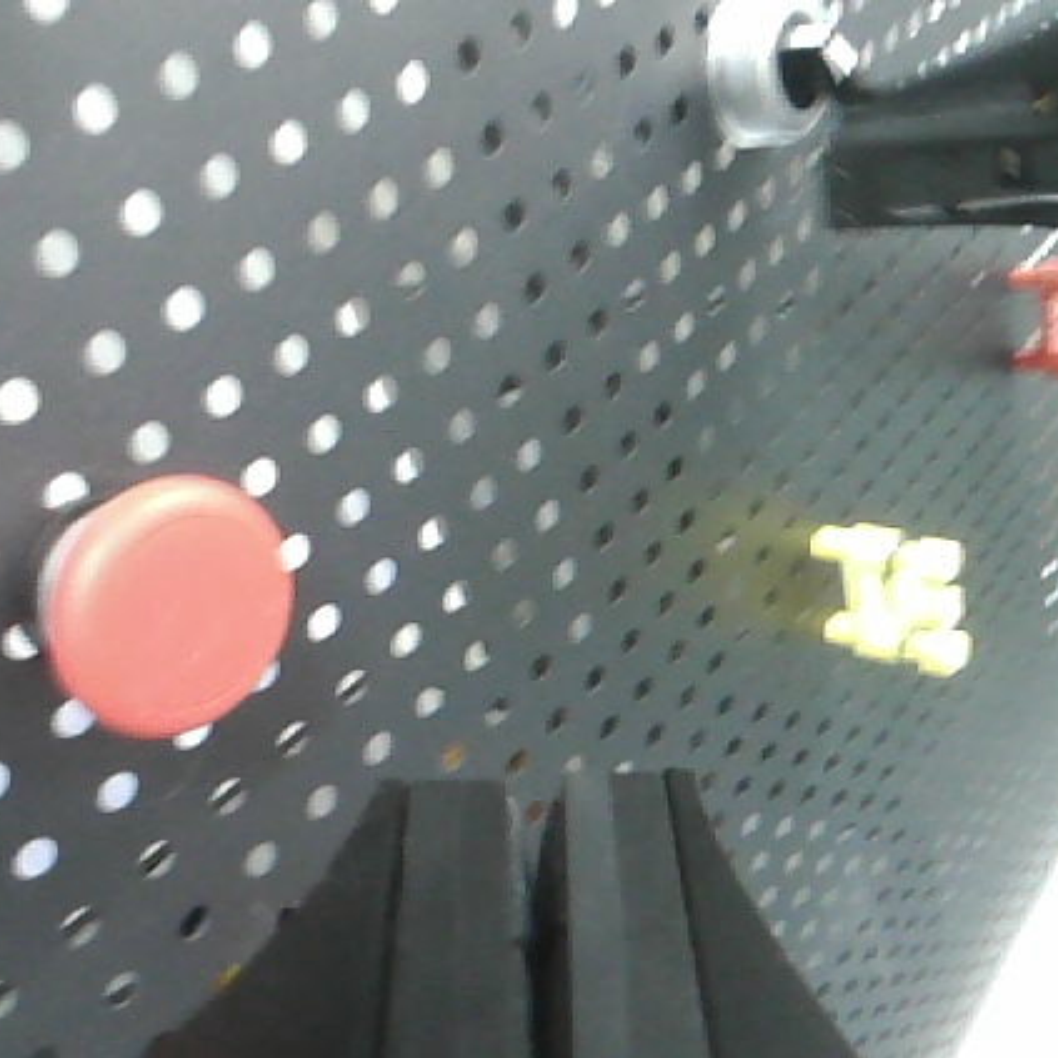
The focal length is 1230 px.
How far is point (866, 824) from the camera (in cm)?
44.4
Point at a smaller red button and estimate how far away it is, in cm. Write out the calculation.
Pixel: (168, 589)
Edges: (129, 487), (206, 720)
Span in pixels = √((206 − 129)² + (720 − 487)²) = 245 px
True span ≈ 3.9 cm
Distance from the camera = focal length × true span / span in pixels = 1230 × 3.9 / 245 = 19.6 cm
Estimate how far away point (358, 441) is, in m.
0.239
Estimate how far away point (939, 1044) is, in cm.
54.0
